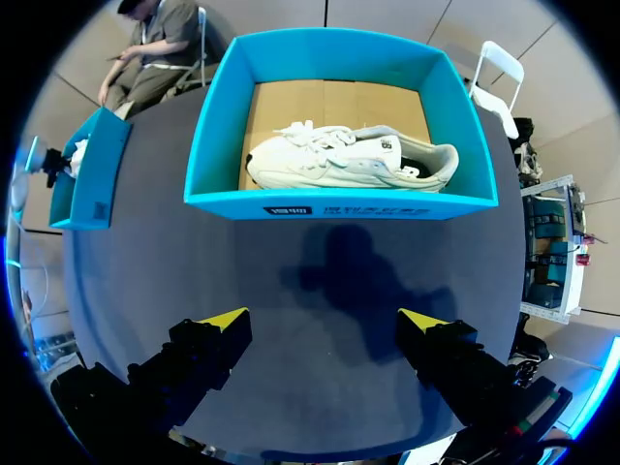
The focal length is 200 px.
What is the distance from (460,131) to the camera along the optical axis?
0.777 feet

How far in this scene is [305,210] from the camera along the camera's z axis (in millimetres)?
251

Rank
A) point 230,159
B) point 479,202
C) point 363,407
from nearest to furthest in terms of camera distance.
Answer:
1. point 479,202
2. point 230,159
3. point 363,407

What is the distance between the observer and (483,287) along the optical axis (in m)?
0.324

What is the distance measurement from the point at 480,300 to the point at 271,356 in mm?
430

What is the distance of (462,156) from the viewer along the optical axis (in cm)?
24.8

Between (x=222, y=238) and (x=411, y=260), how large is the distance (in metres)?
0.320

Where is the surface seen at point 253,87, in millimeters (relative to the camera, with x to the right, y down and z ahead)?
(-143, -305, 313)

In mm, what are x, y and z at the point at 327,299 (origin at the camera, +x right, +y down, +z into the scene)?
(7, 98, 314)

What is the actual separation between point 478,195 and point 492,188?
1.27 inches

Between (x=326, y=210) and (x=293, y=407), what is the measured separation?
0.381m

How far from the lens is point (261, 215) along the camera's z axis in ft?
0.897

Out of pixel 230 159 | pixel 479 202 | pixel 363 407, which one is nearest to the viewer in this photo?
pixel 479 202

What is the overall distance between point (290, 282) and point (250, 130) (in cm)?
27.7

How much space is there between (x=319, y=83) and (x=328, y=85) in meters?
0.020

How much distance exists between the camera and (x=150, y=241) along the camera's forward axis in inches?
12.10

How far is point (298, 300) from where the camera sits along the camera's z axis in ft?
1.026

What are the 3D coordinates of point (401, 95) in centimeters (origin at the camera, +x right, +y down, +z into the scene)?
(16.4, -30.2, 33.1)

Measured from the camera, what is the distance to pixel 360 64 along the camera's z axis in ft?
0.909

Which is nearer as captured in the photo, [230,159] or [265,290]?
[230,159]

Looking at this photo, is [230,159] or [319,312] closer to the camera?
[230,159]

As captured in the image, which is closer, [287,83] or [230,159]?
[230,159]

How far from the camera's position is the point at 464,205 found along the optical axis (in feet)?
0.652
